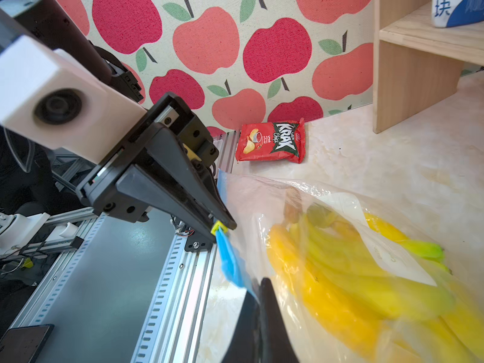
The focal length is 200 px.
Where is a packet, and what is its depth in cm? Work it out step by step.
Position in the image: (269, 140)
Opposite edges: (240, 139), (305, 140)
Span in the image = √((305 − 240)² + (140 − 139)²) = 65 px
True span ≈ 18.6 cm
Distance = focal length × true span / span in the image = 200 × 18.6 / 65 = 57.2 cm
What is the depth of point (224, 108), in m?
0.680
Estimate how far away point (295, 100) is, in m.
0.642
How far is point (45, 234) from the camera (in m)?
0.762
